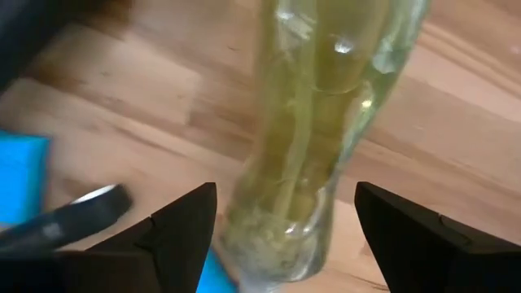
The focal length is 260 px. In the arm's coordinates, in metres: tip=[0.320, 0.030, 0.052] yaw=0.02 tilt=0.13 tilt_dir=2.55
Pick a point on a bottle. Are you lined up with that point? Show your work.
Bottle: pixel (326, 122)
Where the gripper would land: (293, 155)
Error right in the image: about 0.018 m
Error up in the image: about 0.019 m
Image right, in the arm's axes = (cos(yaw), sin(yaw)) = (cos(0.02), sin(0.02)) = (1.000, 0.020)
Image up, in the arm's axes = (-sin(yaw), cos(yaw)) = (-0.020, 1.000)
Move = error right * image right + error up * image up = 0.018 * (1.000, 0.020) + 0.019 * (-0.020, 1.000) = (0.018, 0.019) m
Target = tip + move = (0.320, 0.030) + (0.018, 0.019) = (0.338, 0.049) m
Length of the move = sqrt(0.018^2 + 0.019^2) = 0.026 m
Lined up (within 0.02 m)? 0.026 >= 0.02, so no
